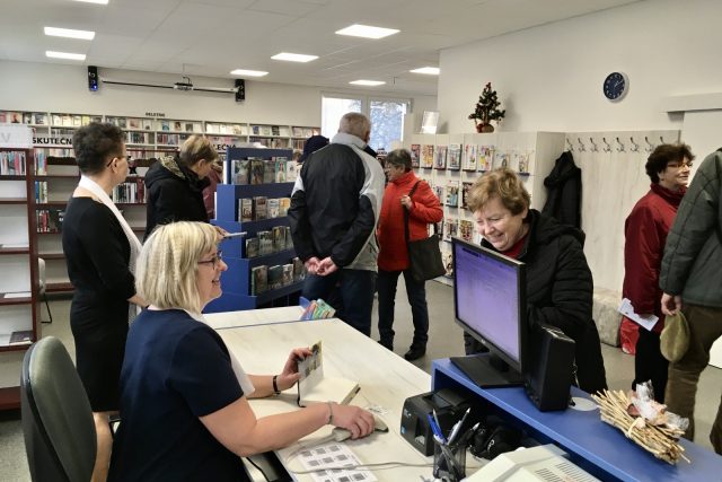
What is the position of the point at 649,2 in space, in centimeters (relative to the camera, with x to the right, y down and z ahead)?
(258, -213, 488)

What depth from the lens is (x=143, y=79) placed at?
10883 millimetres

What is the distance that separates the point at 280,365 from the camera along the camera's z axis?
2.10 metres

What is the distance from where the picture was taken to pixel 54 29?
7.13m

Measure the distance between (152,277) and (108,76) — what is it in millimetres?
10638

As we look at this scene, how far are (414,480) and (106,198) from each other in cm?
174

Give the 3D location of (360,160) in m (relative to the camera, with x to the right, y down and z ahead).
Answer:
(0.00, -0.48, 3.26)

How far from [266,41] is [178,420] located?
694 centimetres

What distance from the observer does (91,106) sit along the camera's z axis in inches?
417

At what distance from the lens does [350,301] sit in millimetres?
3295

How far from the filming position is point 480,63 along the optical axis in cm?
693

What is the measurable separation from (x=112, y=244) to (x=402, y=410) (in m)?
1.38

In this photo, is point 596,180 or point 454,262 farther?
point 596,180

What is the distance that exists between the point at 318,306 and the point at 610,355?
295 cm

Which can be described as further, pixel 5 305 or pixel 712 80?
pixel 712 80

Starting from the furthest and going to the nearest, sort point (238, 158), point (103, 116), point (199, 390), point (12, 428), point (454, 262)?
1. point (103, 116)
2. point (238, 158)
3. point (12, 428)
4. point (454, 262)
5. point (199, 390)

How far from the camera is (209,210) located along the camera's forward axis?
5.18 metres

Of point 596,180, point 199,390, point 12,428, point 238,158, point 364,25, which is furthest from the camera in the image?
point 364,25

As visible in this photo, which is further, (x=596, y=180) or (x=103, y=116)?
(x=103, y=116)

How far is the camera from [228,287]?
12.7 feet

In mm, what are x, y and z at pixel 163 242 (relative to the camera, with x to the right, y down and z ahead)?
(-530, 3, 1460)

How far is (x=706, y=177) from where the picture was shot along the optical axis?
2441mm

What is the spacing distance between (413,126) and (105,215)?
5787mm
